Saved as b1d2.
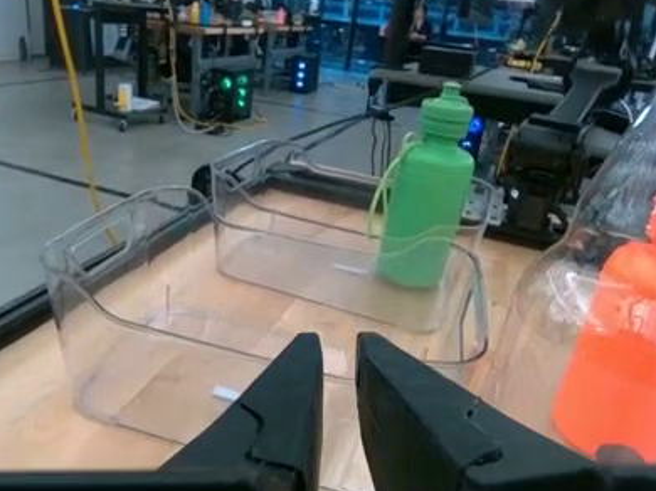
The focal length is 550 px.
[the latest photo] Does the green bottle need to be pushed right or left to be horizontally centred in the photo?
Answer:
left
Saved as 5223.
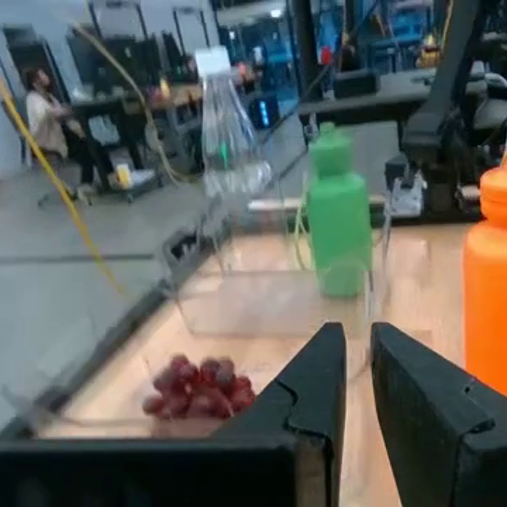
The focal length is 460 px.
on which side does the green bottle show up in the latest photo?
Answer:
right
